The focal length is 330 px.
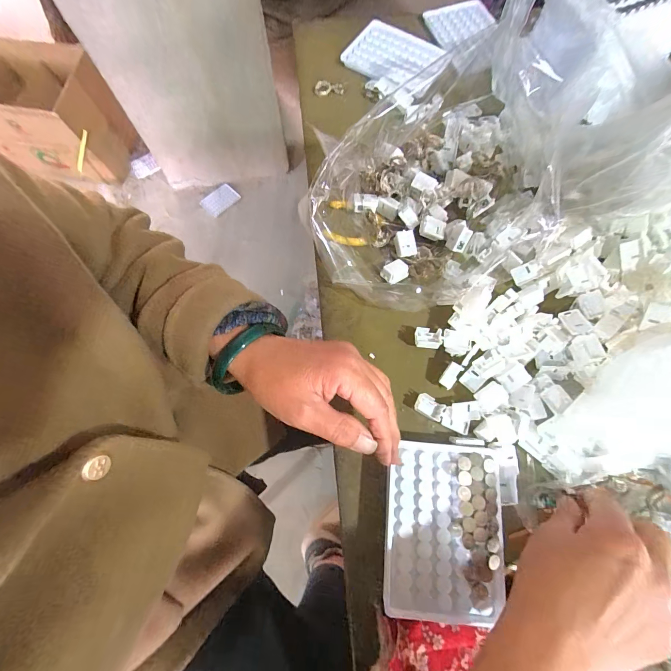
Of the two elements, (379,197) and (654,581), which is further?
(379,197)

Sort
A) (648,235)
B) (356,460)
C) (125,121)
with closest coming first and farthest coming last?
(356,460), (648,235), (125,121)

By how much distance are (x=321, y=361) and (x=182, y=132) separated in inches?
43.53

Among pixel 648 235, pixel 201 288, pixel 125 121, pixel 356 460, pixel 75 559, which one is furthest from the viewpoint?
pixel 125 121

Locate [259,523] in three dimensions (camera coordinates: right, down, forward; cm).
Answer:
(-8.9, 22.0, 38.3)

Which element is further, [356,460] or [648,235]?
[648,235]

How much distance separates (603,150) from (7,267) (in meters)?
0.426

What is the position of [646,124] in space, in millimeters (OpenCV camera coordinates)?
(224, -152, 236)

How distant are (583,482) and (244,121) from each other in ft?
3.779

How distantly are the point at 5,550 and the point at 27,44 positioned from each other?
1.516 m

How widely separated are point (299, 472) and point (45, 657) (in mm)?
849

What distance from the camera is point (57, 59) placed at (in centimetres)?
99.2

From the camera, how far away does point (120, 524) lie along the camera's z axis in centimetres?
18.0

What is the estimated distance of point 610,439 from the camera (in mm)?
280

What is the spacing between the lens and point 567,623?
0.188 metres

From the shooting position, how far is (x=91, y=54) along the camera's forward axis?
2.520 ft

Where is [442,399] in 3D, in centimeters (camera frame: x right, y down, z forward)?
(10.7, 6.4, 32.8)

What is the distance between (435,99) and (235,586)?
62.3 centimetres

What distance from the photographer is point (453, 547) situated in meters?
0.268

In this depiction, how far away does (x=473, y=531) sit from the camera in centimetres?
26.7

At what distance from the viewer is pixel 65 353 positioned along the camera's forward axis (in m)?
0.190

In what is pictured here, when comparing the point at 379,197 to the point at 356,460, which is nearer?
the point at 356,460

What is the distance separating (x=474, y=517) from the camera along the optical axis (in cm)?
27.0
